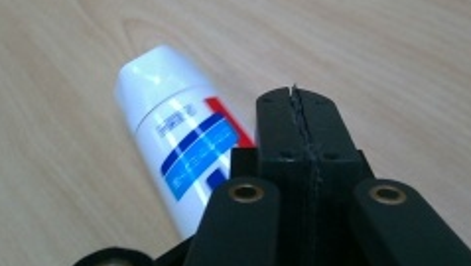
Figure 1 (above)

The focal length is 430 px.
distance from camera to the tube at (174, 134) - 0.164 m
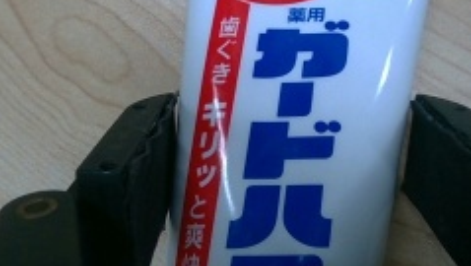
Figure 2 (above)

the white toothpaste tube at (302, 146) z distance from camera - 0.088 m
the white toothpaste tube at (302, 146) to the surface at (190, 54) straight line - 0.032 m
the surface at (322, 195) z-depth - 0.086 m
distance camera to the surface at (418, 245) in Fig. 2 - 0.108 m
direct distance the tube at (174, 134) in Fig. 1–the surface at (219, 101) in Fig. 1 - 0.022 m
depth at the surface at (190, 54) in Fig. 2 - 0.096 m
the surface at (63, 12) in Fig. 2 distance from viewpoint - 0.118 m
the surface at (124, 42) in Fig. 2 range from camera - 0.116 m
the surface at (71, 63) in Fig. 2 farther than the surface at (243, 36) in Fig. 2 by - 0.025 m
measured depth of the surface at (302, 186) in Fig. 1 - 0.077 m
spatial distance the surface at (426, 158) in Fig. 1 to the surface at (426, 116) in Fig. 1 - 0.019 m
